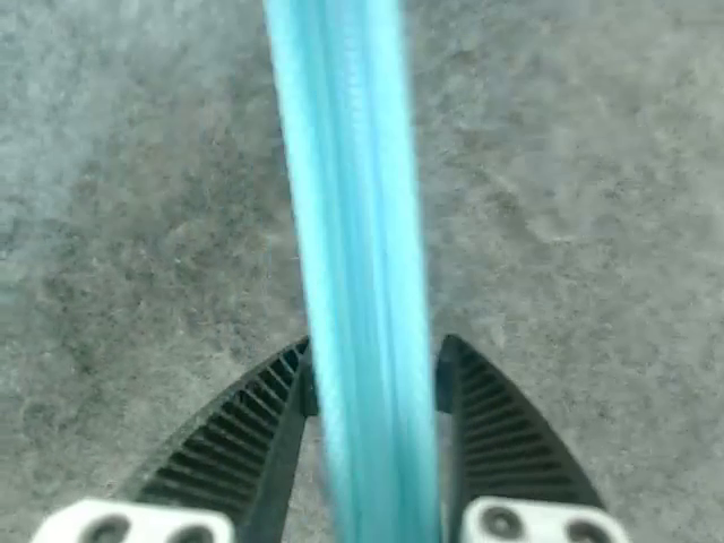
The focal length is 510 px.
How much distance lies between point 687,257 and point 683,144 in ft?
0.146

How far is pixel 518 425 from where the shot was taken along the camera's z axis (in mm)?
99

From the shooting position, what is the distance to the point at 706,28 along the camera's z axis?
19.1cm

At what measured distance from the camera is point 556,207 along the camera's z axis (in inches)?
7.71

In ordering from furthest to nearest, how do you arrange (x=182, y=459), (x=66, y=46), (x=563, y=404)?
(x=563, y=404), (x=66, y=46), (x=182, y=459)

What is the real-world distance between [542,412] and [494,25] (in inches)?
5.93

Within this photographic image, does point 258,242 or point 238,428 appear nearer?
point 238,428

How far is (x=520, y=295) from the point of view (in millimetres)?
200

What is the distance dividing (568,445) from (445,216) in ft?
0.363

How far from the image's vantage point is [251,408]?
0.105m

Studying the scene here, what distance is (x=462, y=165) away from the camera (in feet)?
0.620

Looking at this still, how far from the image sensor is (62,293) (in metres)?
0.180

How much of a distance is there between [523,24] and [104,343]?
18.9 centimetres

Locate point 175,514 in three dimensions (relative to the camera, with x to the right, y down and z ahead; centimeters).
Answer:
(-2.9, 3.5, 7.5)

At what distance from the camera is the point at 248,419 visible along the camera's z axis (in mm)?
102

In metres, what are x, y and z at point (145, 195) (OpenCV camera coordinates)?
(-0.079, -0.027, 0.177)

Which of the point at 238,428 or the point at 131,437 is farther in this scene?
the point at 131,437

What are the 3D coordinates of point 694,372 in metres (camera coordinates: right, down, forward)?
(0.135, 0.042, 0.216)

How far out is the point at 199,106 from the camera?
0.175 metres

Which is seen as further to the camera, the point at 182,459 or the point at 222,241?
the point at 222,241

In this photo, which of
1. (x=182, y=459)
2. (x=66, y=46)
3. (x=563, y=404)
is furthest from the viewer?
(x=563, y=404)

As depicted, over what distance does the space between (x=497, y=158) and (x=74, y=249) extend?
0.154 meters

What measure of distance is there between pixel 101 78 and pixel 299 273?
9.2cm
